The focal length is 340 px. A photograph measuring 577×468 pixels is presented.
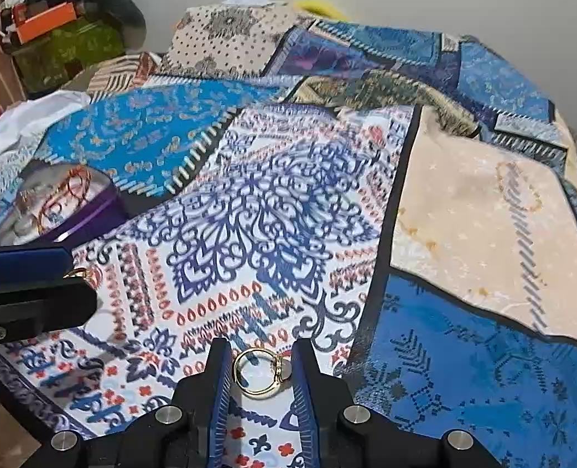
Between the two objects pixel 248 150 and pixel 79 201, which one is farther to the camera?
pixel 248 150

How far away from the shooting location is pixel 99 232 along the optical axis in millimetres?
212

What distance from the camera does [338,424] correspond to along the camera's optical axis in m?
0.073

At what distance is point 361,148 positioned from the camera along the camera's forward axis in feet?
0.695

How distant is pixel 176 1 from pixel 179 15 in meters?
0.076

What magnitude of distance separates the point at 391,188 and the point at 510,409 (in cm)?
14.3

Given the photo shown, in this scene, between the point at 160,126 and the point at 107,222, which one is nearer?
the point at 107,222

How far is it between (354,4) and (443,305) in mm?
1418

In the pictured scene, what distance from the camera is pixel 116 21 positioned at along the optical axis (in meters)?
1.340

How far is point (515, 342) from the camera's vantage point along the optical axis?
0.453 ft

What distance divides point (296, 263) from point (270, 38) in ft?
1.836

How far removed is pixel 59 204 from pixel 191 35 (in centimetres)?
51.5

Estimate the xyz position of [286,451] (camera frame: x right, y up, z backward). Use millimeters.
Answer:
(1, -70, -95)

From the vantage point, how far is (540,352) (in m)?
0.133

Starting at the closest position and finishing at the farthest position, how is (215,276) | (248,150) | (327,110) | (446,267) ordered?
(215,276) → (446,267) → (248,150) → (327,110)

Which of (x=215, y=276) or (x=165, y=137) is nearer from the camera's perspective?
(x=215, y=276)

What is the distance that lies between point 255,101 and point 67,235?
0.269m

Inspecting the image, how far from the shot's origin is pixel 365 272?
0.497 feet

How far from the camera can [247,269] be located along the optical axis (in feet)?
0.493

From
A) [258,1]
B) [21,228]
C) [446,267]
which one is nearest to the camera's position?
[446,267]

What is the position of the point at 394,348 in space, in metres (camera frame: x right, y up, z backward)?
(0.043, -0.045, -0.127)

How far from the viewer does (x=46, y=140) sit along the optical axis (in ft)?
1.000

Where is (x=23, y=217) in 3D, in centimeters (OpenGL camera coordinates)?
(-20.4, 1.8, -20.7)
